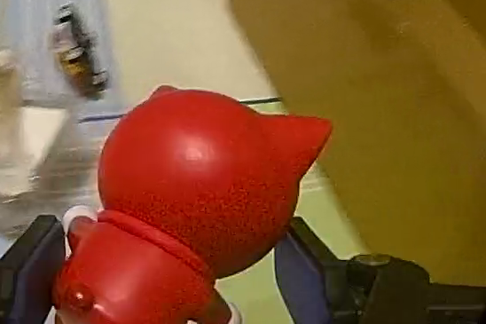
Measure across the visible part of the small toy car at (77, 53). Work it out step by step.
Physical size ≈ 6.3 cm
Opposite edges: (59, 10), (95, 97)
Size in pixels = √((95 − 59)² + (97 − 10)²) = 94 px
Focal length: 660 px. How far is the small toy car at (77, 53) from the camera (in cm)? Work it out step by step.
Depth = focal length × physical size / size in pixels = 660 × 6.3 / 94 = 44.2 cm
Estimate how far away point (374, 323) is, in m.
0.083
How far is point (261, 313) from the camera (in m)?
0.323
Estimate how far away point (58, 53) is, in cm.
41.9
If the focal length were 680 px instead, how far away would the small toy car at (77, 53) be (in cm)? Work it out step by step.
Depth = focal length × physical size / size in pixels = 680 × 6.3 / 94 = 45.6 cm
